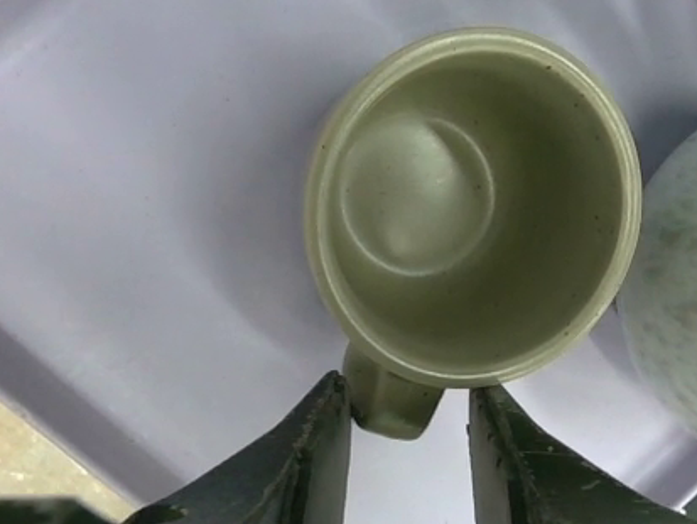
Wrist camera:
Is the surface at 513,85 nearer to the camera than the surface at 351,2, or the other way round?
The surface at 513,85, it seems.
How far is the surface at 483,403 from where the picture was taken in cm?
12.3 centimetres from the camera.
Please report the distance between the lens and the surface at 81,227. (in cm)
Roughly 16.2 centimetres.
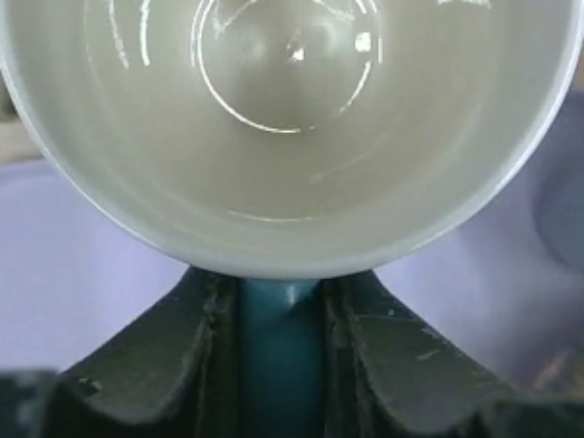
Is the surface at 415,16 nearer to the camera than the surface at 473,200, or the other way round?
The surface at 473,200, it seems.
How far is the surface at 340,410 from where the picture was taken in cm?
8.3 centimetres from the camera.
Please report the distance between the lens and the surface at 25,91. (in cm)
Roughly 9.5 centimetres.
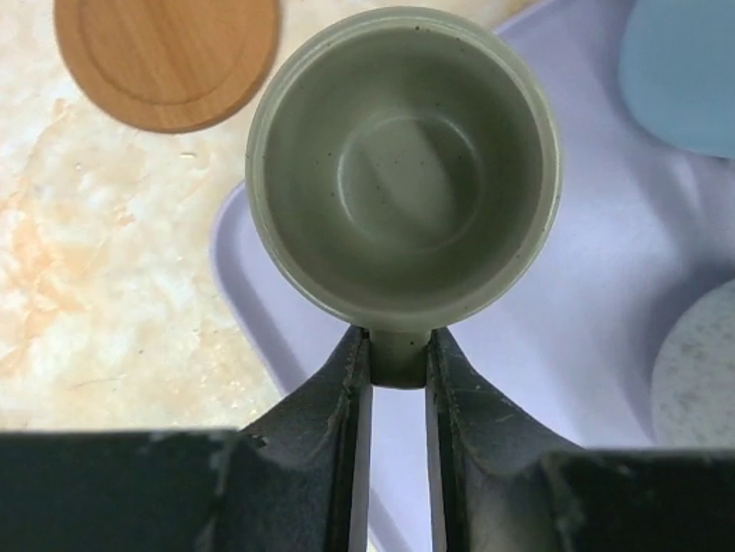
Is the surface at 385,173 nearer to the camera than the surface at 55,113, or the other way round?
The surface at 385,173, it seems.
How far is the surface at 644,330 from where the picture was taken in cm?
21.7 centimetres from the camera.
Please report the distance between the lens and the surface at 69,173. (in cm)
Roughly 23.5 centimetres.
